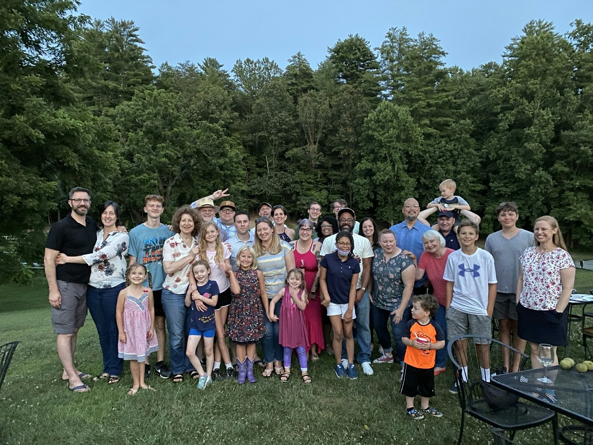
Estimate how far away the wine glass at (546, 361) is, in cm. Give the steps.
Endpoints: (546, 344), (543, 382)
Actual size ≈ 28.5 cm
Apparent size = sqrt((546 - 543)^2 + (382 - 344)^2) = 38 px
Focal length ≈ 360 px
Distance = focal length * actual size / apparent size = 360 * 28.5 / 38 = 270.0 cm
